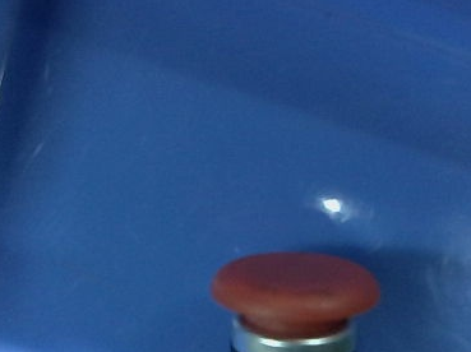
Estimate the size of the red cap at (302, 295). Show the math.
Physical size: about 3.7 cm
Endpoints: (212, 295), (378, 295)
Size in the image = 378 - 212 = 166 px
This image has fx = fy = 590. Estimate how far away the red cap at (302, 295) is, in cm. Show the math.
Distance = focal length * physical size / size in the image = 590 * 3.7 / 166 = 13.2 cm
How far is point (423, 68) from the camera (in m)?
0.155
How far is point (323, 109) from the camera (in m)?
0.159
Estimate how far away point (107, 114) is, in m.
0.160
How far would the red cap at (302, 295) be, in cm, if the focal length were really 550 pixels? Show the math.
Distance = focal length * physical size / size in the image = 550 * 3.7 / 166 = 12.3 cm
